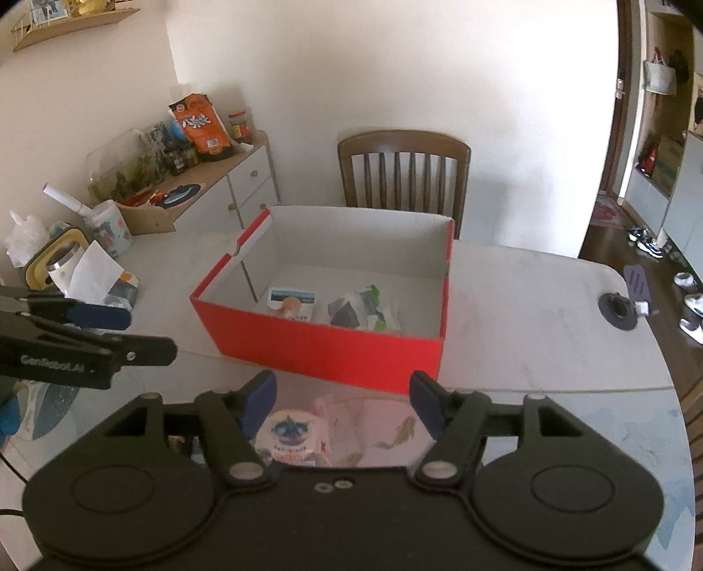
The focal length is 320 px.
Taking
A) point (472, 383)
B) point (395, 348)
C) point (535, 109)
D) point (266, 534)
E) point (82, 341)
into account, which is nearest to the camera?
point (266, 534)

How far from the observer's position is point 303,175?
1.213 meters

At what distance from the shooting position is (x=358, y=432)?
0.328m

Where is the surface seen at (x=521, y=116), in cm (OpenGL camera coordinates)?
(59.2, 61.2, -85.0)

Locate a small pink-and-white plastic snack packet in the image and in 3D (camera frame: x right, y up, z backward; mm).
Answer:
[292, 435], at (-49, -128, -288)

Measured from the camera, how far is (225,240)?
0.640 metres

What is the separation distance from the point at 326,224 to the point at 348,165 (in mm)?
699

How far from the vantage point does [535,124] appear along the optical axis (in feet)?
2.797

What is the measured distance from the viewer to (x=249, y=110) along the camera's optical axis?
1.045 metres

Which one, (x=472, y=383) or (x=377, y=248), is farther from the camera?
(x=377, y=248)

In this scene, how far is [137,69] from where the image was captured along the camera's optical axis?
75.7 cm

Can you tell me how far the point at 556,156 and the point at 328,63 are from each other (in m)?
0.852

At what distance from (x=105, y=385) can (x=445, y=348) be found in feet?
1.190

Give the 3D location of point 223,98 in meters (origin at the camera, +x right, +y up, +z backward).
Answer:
(-0.462, 0.768, -1.017)

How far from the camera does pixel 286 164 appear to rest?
1.191 meters

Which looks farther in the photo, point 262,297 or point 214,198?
point 214,198

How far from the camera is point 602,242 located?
1.761 metres

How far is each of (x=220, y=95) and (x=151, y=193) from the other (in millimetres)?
507
